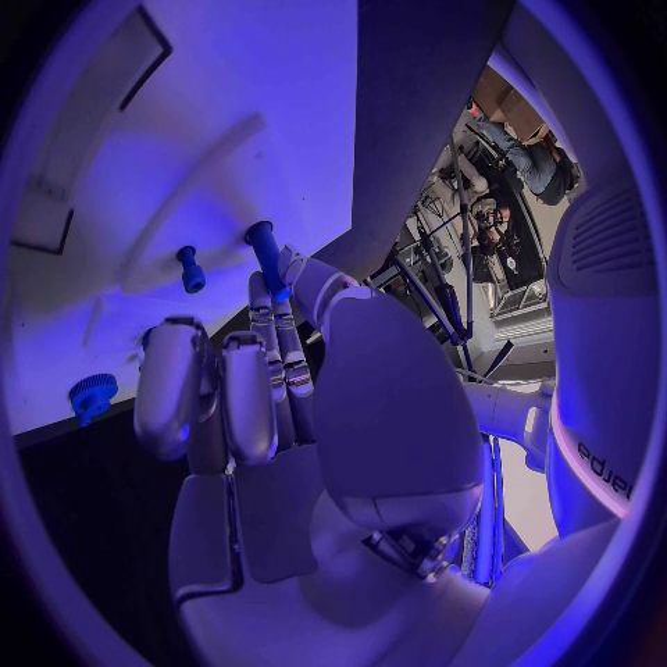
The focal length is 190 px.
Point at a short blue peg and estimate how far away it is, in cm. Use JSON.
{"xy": [189, 268], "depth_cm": 8.6}
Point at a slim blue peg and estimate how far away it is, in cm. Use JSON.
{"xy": [266, 256], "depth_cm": 11.3}
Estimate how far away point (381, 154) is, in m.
0.127
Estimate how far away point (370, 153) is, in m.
0.120
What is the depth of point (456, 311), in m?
0.553
